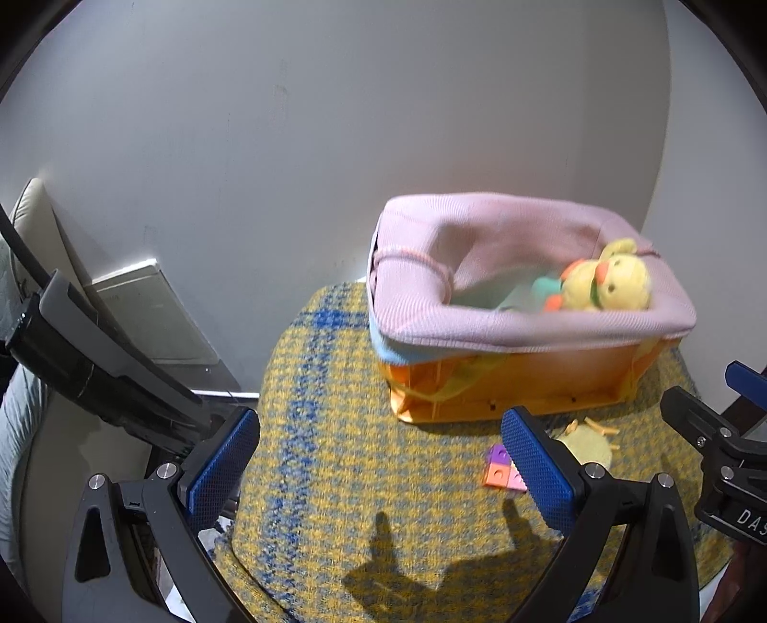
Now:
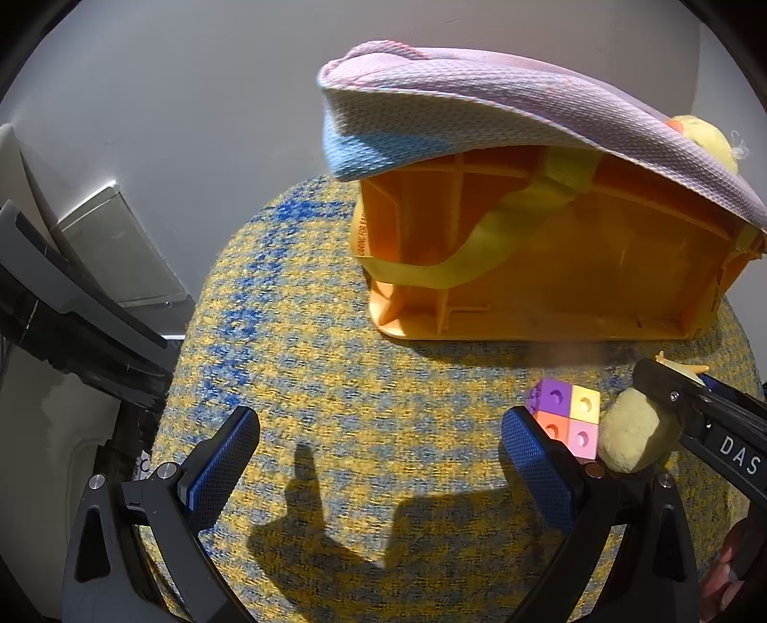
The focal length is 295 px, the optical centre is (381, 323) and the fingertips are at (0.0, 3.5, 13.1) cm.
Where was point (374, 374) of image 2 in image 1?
[394, 443]
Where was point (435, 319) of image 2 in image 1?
[431, 411]
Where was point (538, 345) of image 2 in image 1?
[495, 421]
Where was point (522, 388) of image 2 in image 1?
[484, 447]
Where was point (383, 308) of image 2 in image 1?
[399, 404]
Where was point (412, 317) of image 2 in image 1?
[416, 409]
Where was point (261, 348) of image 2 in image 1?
[321, 427]
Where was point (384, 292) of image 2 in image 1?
[399, 393]
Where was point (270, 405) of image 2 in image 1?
[332, 463]
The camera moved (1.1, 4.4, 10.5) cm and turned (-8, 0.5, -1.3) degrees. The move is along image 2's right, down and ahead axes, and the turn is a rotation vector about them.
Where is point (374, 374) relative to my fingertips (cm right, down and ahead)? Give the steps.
Match in image 1: (394, 443)
Lens distortion: too large to triangulate
Depth: about 15.0 cm
Right of the camera = (x - centre x) * depth / focal length = (374 - 381) * 15.0 / 295 = -0.4 cm
Down from the camera = (y - centre y) * depth / focal length = (374 - 323) * 15.0 / 295 = 2.6 cm
Offset = (right, down, depth) - fingertips = (-0.4, 2.6, 15.0) - (0.0, 3.5, 13.1) = (-0.4, -0.9, 1.9) cm
Between the fingers? no
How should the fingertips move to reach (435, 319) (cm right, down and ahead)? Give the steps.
Match in image 1: (431, 411)
Lens distortion: too large to triangulate
Depth: about 15.5 cm
Right of the camera = (x - centre x) * depth / focal length = (435 - 381) * 15.5 / 295 = 2.8 cm
Down from the camera = (y - centre y) * depth / focal length = (319 - 323) * 15.5 / 295 = -0.2 cm
Offset = (right, down, depth) - fingertips = (2.8, -0.2, 15.5) - (0.0, 3.5, 13.1) = (2.8, -3.7, 2.4) cm
Between the fingers? no
